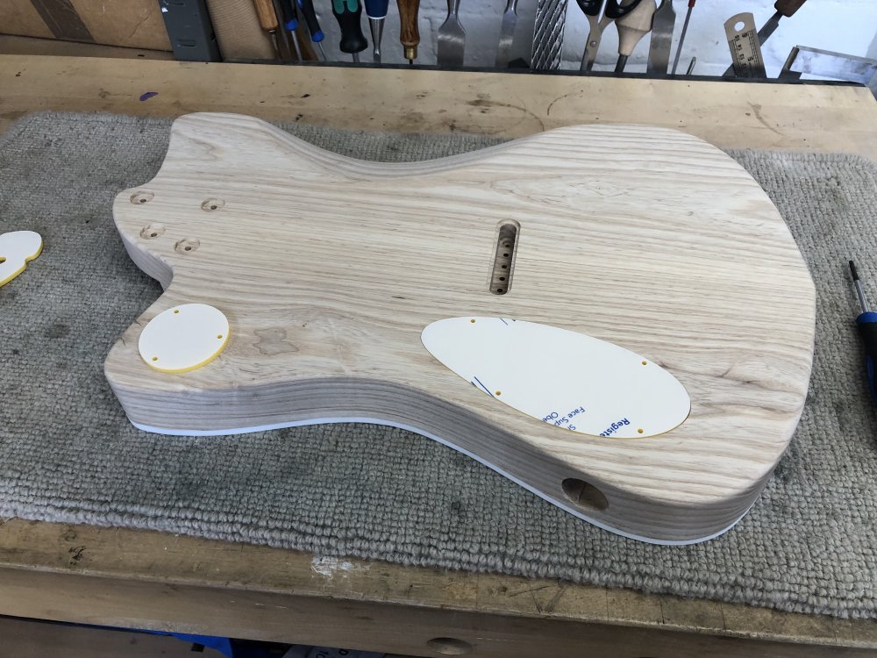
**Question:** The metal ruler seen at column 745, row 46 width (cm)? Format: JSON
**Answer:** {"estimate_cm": 2.7}

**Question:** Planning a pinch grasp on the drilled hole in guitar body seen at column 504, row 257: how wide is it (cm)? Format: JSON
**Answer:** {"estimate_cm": 1.3}

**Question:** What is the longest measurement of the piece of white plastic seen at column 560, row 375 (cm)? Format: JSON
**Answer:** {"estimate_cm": 15.3}

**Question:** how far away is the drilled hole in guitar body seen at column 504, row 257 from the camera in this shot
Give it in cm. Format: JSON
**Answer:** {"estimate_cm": 55.2}

